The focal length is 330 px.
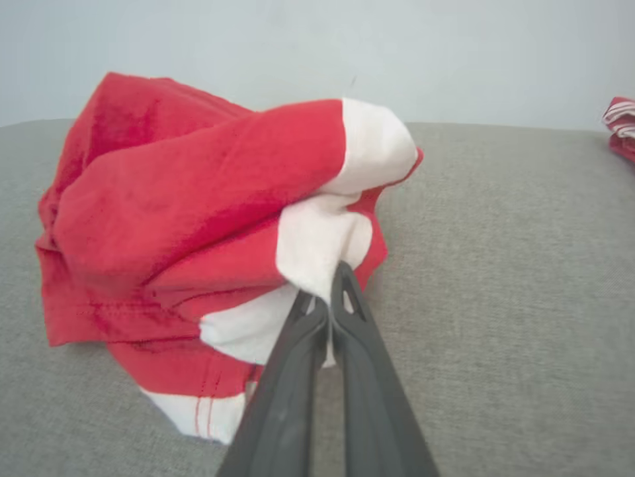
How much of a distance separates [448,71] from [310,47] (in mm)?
198

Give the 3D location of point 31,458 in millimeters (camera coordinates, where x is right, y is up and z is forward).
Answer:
(-117, -90, 126)

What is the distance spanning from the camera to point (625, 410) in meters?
0.108

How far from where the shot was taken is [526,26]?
0.394 m

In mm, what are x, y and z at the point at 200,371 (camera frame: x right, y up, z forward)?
(-50, -56, 136)

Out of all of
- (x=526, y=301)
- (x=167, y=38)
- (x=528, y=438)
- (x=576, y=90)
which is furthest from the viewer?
(x=167, y=38)

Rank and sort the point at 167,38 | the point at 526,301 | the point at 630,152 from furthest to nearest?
1. the point at 167,38
2. the point at 630,152
3. the point at 526,301

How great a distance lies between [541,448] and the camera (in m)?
0.105

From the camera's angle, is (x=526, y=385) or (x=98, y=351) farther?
(x=98, y=351)

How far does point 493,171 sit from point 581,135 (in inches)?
5.65

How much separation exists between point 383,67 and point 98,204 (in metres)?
0.446

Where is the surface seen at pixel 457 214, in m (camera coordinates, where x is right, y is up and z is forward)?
(0.090, 0.016, 0.202)

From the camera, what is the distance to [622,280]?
151 mm

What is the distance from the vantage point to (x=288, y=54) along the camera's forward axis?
1.624 feet

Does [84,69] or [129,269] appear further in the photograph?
[84,69]

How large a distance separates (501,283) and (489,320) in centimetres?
2.5

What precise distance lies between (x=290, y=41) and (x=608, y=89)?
442 millimetres

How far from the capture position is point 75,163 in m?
0.166

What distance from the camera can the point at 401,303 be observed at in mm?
156

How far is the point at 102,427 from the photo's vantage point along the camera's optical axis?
0.431 feet

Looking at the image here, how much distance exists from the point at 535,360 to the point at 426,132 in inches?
9.58

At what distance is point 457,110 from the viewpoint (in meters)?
0.474

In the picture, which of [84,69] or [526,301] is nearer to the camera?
[526,301]
